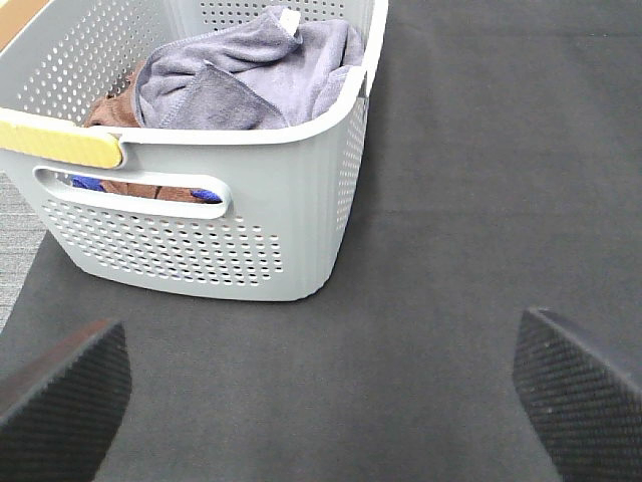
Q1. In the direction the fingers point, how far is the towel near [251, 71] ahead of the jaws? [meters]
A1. 0.425 m

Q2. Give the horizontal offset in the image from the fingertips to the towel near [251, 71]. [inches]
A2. left 2.5 in

